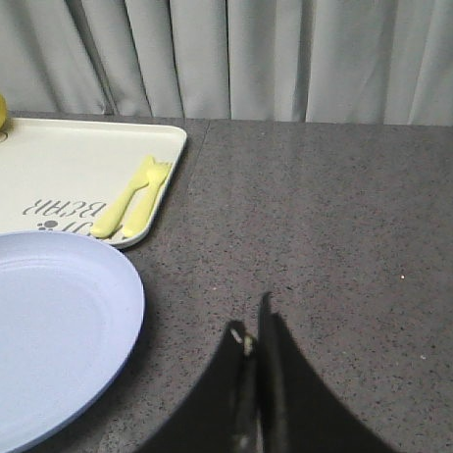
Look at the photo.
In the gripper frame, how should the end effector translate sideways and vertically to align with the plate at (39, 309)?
18.1 cm to the left, 14.1 cm down.
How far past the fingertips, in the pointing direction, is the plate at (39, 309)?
26.1 cm.
